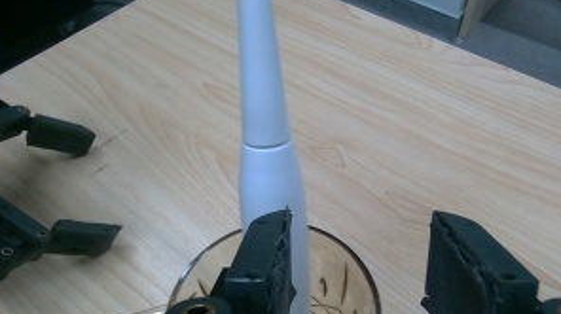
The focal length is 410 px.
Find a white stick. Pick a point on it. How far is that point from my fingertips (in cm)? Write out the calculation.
Where the fingertips would meet: pixel (357, 241), depth ≈ 11.2 cm
White stick: pixel (271, 184), depth ≈ 13.1 cm
Ahead = object depth - fingertip depth = 13.1 - 11.2 = 1.9 cm
Right of the fingertips ≈ -2.6 cm
Down from the fingertips ≈ -1.7 cm
Straight-line distance = √(ahead² + right² + down²) = √(1.9² + (-2.6)² + (-1.7)²) = 3.6 cm
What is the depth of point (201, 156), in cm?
32.0
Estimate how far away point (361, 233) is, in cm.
28.1
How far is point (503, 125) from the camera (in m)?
0.34
